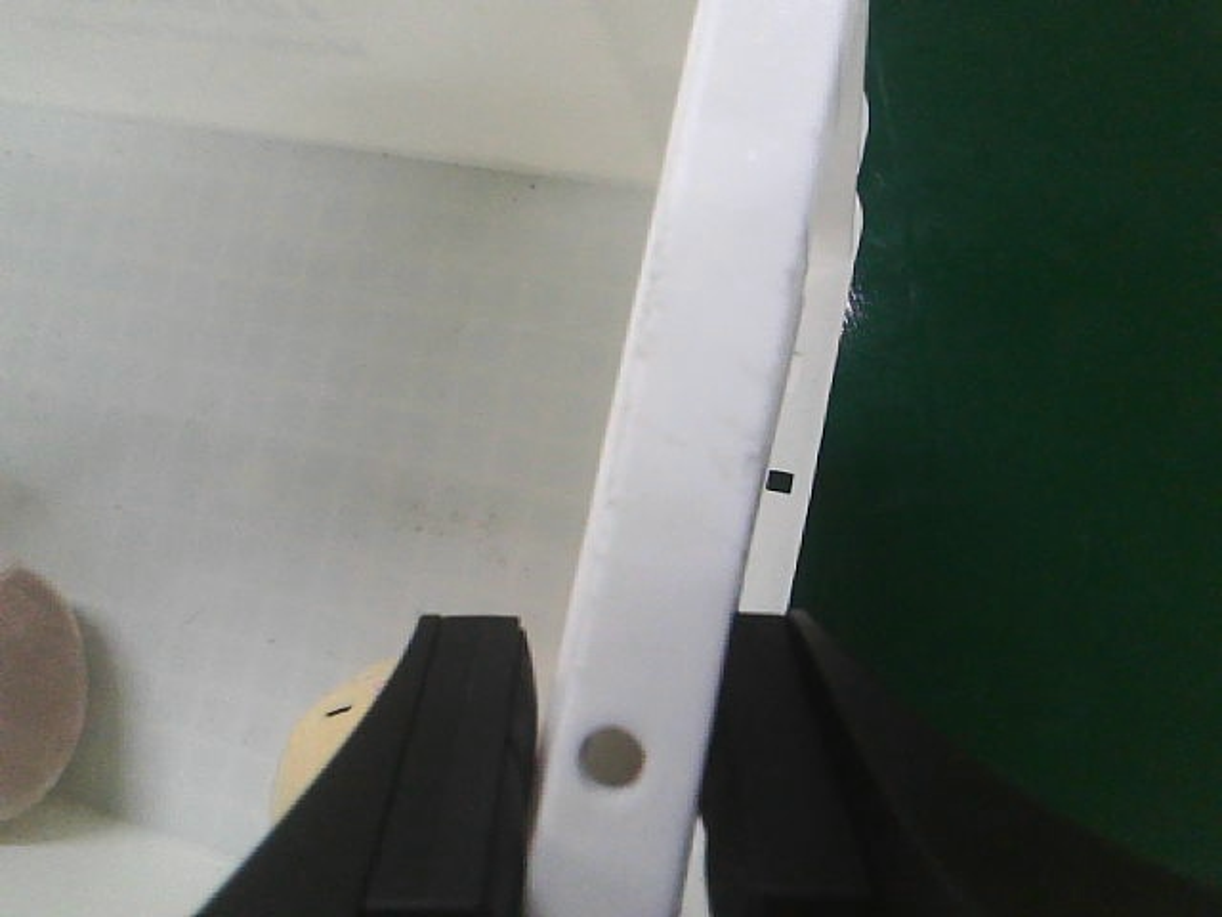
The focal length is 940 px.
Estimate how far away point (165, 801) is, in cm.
35.5
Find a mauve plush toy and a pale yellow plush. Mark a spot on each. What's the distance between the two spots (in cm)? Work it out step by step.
Mauve plush toy: at (41, 635), depth ≈ 35.1 cm
Pale yellow plush: at (333, 717), depth ≈ 31.5 cm
Gap in the image plane ≈ 11.9 cm
Depth gap = 35.1 - 31.5 = 3.6 cm
Straight-line distance = √(gap in the image plane² + depth gap²) = √(11.9² + 3.6²) = 12.4 cm
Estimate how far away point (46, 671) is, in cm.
34.7
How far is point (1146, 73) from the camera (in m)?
0.378
